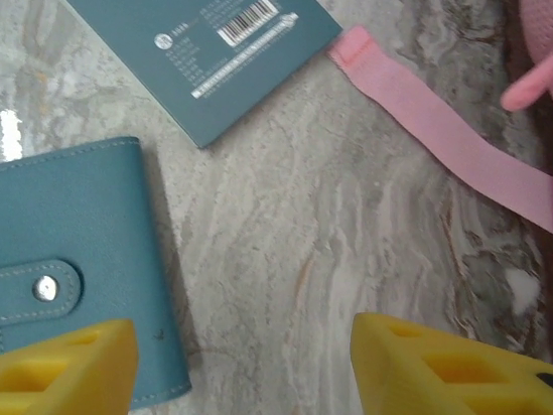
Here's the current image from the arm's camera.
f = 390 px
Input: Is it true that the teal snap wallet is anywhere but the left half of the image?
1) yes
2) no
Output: 2
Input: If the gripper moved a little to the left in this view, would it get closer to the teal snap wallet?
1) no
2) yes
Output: 2
